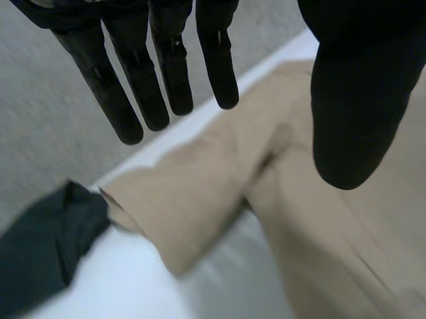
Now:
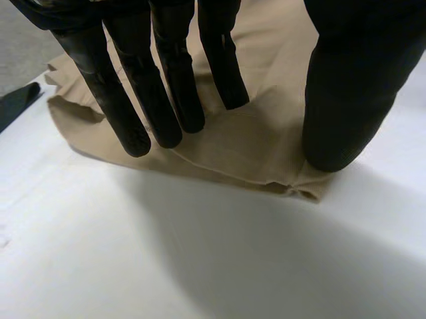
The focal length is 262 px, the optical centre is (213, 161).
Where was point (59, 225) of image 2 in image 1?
out of view
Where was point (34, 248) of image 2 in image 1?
out of view
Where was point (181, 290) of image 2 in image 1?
out of view
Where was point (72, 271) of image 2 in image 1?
out of view
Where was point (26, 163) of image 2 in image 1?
[142, 296]
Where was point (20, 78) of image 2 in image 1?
[119, 156]
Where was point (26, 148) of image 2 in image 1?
[139, 268]
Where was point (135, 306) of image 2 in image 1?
out of view
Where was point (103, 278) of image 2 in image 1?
out of view
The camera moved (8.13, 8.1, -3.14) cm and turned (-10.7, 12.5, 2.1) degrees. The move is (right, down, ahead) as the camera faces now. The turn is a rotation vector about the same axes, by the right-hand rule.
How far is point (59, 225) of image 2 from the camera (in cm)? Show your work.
Match in image 1: out of view, so can't triangulate
Depth ~ 18.4 cm
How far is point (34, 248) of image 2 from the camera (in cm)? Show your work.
Match in image 1: out of view, so can't triangulate
Depth ~ 17.6 cm
